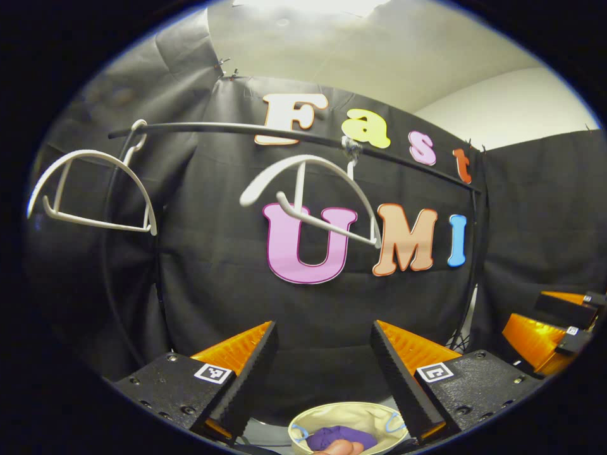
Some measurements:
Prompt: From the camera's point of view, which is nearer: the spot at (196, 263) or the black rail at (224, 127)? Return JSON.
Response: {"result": "black rail at (224, 127)"}

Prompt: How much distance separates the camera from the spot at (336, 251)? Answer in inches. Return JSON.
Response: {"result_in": 23.7}

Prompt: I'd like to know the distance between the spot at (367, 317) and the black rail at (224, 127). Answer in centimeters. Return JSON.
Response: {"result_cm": 70.5}

